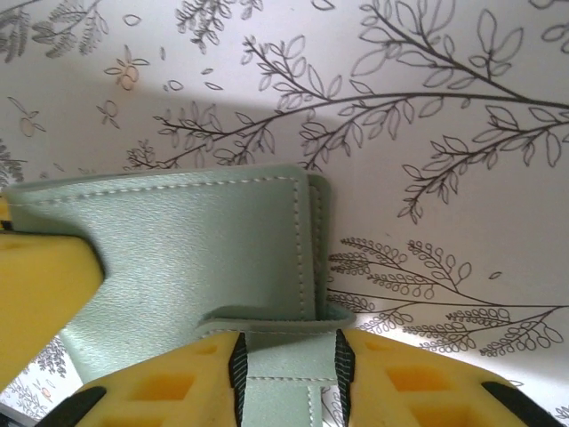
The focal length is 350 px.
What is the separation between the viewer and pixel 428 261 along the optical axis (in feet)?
0.299

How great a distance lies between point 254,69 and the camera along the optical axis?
94 mm

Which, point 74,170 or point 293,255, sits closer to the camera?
point 293,255

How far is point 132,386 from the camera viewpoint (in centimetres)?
6.3

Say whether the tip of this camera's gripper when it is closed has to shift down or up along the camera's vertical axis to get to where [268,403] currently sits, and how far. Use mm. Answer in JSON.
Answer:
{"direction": "down", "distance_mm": 25}

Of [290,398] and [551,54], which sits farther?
[290,398]

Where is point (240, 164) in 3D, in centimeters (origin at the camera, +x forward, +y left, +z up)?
(10.5, 1.4, 1.5)

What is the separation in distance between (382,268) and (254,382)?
52mm

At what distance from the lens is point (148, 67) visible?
10.8cm

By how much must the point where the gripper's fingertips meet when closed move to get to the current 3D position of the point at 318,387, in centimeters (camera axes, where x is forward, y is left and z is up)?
(1.1, -0.8, -1.7)

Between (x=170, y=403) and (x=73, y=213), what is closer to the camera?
(x=170, y=403)

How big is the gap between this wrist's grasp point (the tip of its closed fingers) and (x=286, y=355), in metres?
0.009

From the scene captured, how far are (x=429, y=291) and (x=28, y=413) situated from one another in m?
0.304

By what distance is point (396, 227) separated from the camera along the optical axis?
9.2 cm

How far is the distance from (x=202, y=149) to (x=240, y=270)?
4.1cm

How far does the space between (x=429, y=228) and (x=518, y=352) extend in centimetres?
4.0

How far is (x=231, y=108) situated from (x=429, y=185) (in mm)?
58

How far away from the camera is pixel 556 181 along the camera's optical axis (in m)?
0.074

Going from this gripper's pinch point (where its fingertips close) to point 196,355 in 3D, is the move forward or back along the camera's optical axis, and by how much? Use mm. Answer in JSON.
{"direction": "back", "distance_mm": 18}

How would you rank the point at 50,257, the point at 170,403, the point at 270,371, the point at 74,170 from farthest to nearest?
the point at 74,170 → the point at 270,371 → the point at 50,257 → the point at 170,403

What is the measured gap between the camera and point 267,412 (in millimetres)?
112

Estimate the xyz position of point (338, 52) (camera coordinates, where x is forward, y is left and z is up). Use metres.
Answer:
(0.084, -0.012, 0.039)

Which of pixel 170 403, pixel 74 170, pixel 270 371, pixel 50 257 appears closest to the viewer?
pixel 170 403

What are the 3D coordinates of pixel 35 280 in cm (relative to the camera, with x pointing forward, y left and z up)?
(7.7, 5.6, -1.5)

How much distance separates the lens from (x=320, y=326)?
3.80 inches

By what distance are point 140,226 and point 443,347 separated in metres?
0.090

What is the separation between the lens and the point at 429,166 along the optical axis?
0.083 meters
